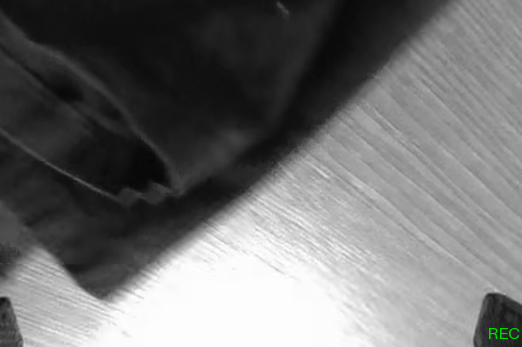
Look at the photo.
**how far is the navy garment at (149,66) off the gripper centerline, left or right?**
My estimate is 22 mm to the left.

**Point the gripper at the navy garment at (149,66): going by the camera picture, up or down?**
Nudge it up.

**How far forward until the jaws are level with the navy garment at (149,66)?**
It's 32 mm.

